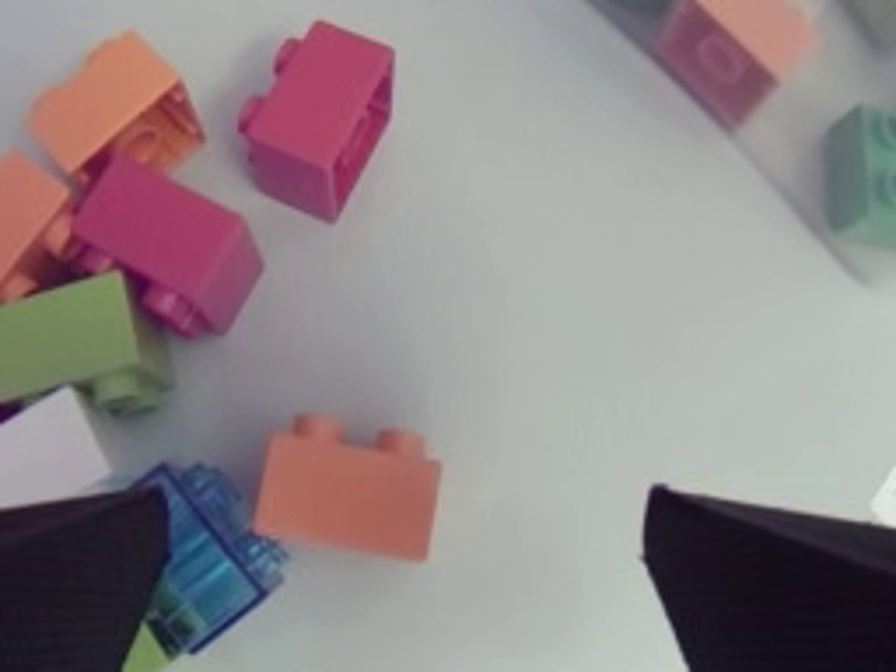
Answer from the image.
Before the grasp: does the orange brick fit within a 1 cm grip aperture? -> No
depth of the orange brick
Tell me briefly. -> 13.9 cm, roughly.
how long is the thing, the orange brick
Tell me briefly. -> Maybe 3.1 cm.
